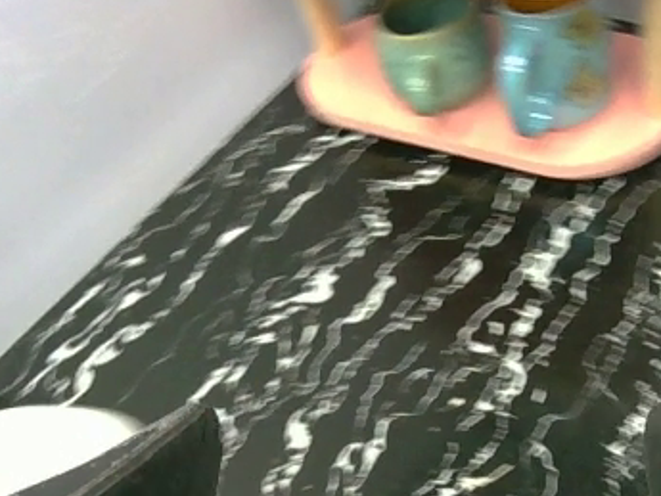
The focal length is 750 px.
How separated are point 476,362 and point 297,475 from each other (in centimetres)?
15.3

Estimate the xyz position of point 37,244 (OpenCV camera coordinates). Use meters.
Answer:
(-0.281, -0.001, 0.773)

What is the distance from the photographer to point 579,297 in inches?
21.65

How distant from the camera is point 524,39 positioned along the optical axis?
56.0cm

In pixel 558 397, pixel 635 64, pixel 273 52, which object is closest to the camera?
pixel 558 397

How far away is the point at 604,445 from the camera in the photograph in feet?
1.53

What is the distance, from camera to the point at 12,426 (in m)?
0.21

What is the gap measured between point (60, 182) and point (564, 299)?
49.5 cm

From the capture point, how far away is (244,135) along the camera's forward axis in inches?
32.82

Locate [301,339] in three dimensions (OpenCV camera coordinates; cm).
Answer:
(-2.2, 7.6, 61.7)

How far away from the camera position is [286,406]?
1.901 feet

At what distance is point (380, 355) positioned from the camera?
1.905 feet

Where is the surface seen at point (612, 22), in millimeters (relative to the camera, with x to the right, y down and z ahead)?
(276, -222, 729)

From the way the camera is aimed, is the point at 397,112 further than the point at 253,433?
Yes

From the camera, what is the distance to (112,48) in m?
0.77

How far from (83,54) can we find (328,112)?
23.0cm

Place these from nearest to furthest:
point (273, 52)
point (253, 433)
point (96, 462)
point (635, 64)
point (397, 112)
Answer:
1. point (96, 462)
2. point (253, 433)
3. point (635, 64)
4. point (397, 112)
5. point (273, 52)

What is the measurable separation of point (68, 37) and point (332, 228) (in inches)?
11.63

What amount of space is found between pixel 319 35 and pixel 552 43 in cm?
31.3

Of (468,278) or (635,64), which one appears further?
(635,64)

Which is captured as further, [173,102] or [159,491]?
[173,102]

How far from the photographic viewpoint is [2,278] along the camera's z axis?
758 mm

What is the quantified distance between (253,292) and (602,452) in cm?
33.4
